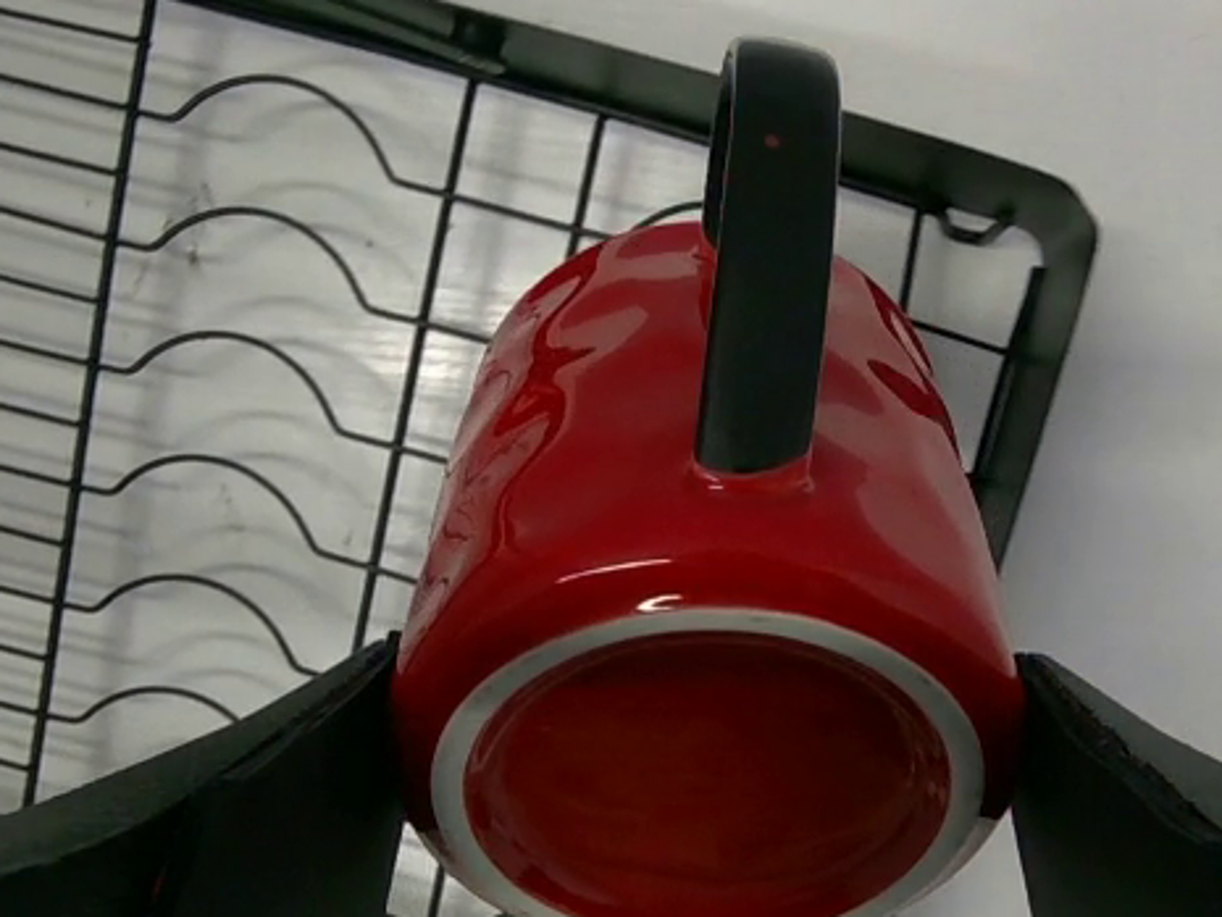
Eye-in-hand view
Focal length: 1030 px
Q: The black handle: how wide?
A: approximately 0.5in
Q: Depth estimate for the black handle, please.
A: approximately 4.4in
